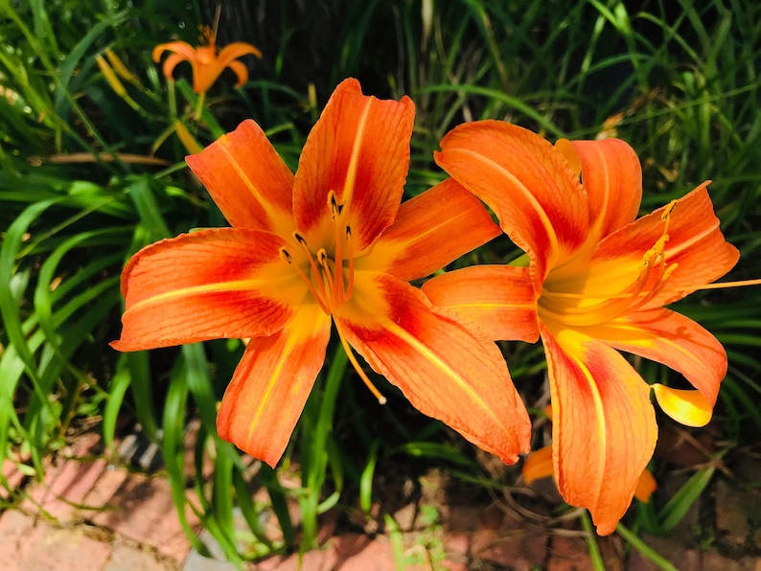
Checking: how far is the stamen seen at (x=338, y=268) from my camera right now (inches)?

7.2 inches

What depth does the camera see the orange petal seen at (x=598, y=425) at (inches)?

7.0 inches

Distance of the orange lily bloom seen at (x=325, y=278) from the lens (inches)?

7.7 inches

What distance separates the spot at (x=458, y=155) from the camera (inches)?

7.1 inches

What is the direct line distance between the orange lily bloom seen at (x=325, y=278) and the stamen seen at (x=338, y=268) (inches)?

0.6 inches

How much distance separates the camera from the spot at (x=509, y=422) (inches)?

6.6 inches

I want to know how far the spot at (x=230, y=237) is from the orange petal seen at (x=598, y=425). (Unit: inches)

4.6 inches

